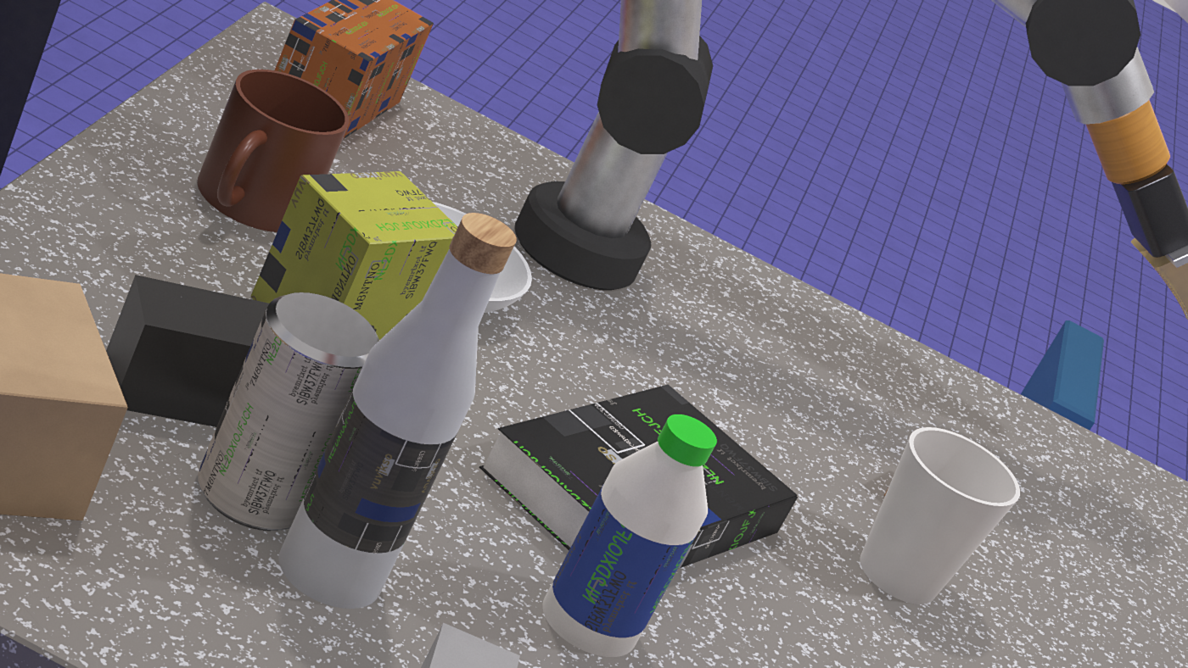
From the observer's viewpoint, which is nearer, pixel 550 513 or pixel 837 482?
pixel 550 513

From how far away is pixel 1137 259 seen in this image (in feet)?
13.650

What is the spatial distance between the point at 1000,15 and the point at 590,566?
393.3cm

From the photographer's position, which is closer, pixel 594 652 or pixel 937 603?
pixel 594 652

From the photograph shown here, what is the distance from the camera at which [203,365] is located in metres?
1.343

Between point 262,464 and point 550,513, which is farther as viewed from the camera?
point 550,513

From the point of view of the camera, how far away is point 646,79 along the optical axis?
5.388ft

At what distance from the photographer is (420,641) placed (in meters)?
1.281

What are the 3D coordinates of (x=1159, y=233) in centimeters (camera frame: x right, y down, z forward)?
(39.8, -7.1, 165.5)

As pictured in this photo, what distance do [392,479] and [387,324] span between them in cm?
27.1

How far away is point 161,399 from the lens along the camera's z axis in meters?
1.349

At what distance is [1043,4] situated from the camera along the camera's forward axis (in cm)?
158.6

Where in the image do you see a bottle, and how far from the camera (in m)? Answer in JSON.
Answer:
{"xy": [632, 542], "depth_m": 1.302}

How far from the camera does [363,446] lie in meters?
1.229

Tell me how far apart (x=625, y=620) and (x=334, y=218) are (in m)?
0.316

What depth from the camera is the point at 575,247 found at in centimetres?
169.7

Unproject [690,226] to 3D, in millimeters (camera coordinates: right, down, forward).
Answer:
(77, -86, 1882)

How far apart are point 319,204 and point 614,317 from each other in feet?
1.019
